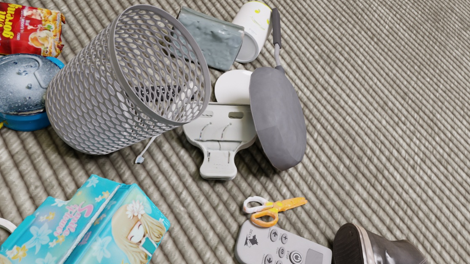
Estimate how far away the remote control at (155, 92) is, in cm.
68.6
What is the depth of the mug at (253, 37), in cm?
79.4
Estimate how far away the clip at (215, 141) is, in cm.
62.3
